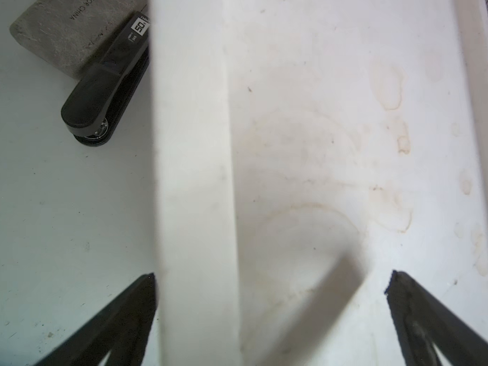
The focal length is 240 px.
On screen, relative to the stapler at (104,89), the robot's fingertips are lower.
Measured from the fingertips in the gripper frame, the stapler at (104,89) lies 17 cm to the left, 3 cm up and 17 cm forward.
